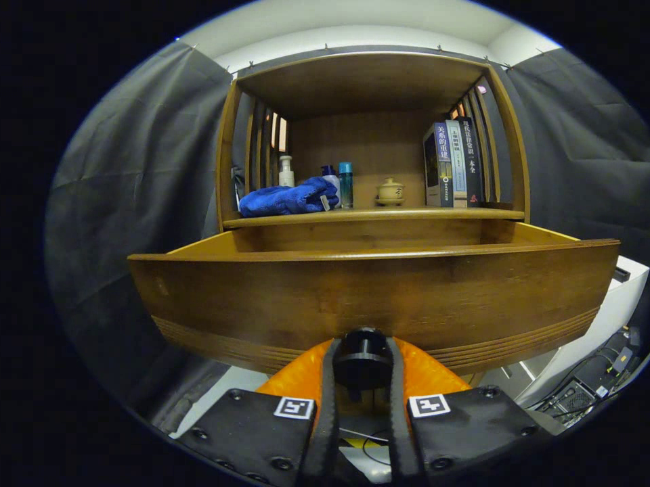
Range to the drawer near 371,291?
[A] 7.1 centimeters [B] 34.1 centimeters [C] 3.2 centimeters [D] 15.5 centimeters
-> [D]
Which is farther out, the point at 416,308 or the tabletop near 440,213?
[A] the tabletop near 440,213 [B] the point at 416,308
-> [A]
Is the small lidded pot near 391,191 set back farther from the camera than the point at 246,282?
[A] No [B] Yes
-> [B]
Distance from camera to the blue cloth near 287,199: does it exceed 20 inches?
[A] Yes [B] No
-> [B]
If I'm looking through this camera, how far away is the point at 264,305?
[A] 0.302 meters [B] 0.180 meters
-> [B]
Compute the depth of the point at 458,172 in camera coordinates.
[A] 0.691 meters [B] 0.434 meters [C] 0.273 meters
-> [B]
